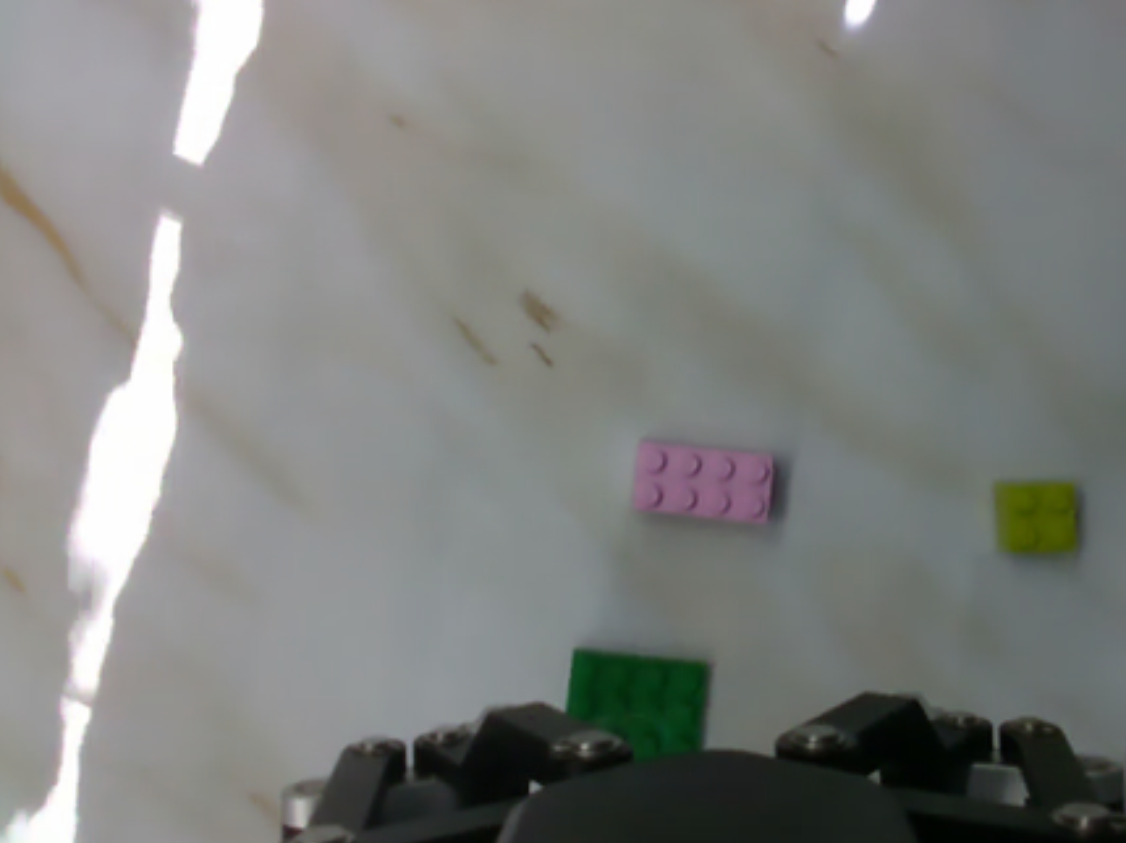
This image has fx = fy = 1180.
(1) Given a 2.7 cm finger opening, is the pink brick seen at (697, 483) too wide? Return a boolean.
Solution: false
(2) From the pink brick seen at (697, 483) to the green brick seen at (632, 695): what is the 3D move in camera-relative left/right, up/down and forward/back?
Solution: left 2 cm; down 5 cm; forward 0 cm
